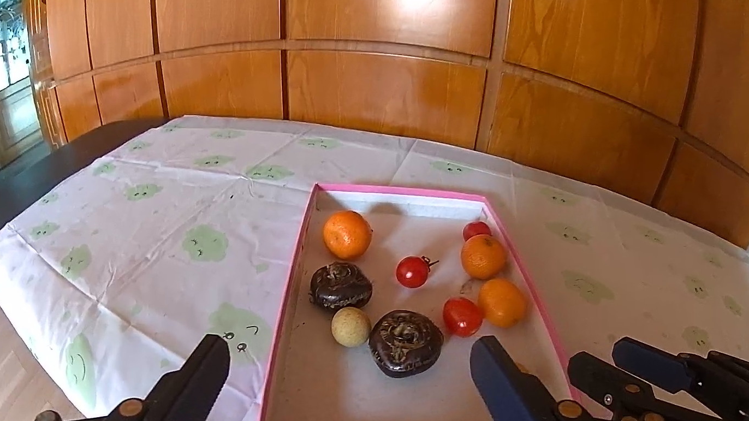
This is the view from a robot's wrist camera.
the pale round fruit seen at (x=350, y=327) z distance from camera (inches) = 8.3
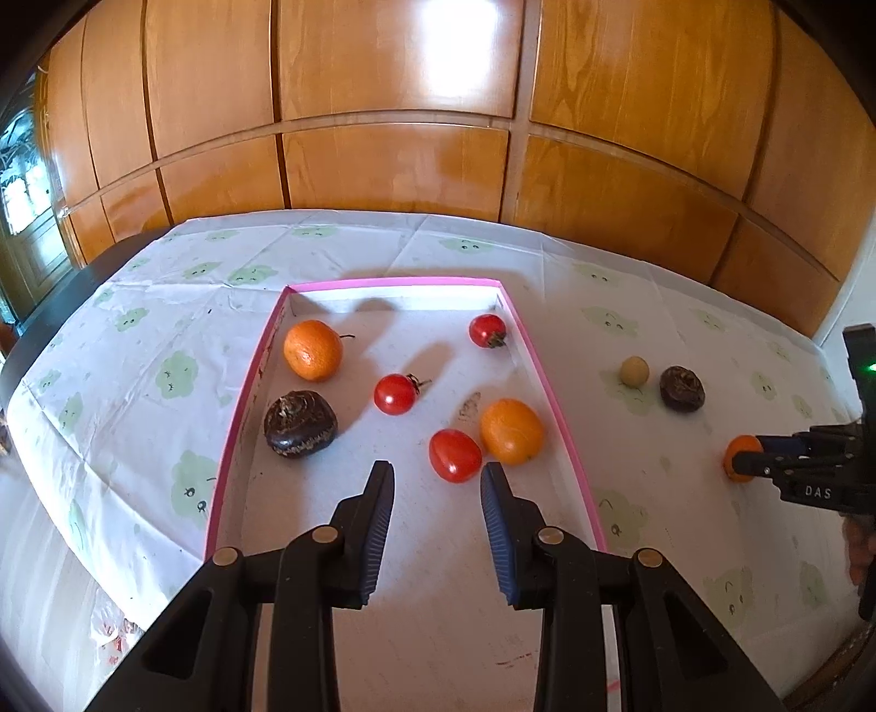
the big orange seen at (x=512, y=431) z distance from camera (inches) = 7.0
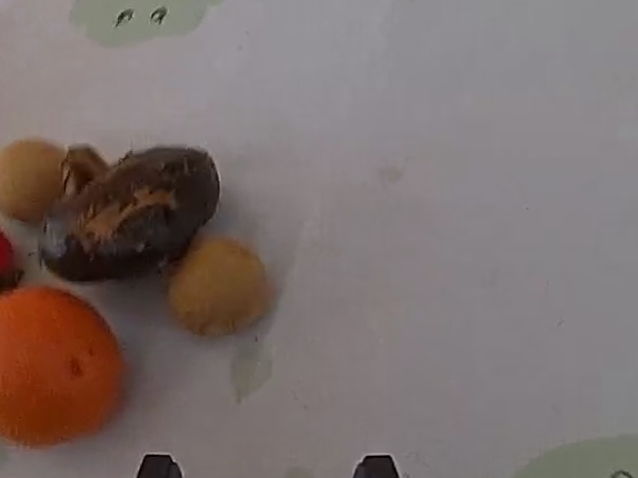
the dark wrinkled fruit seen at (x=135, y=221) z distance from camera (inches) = 6.0
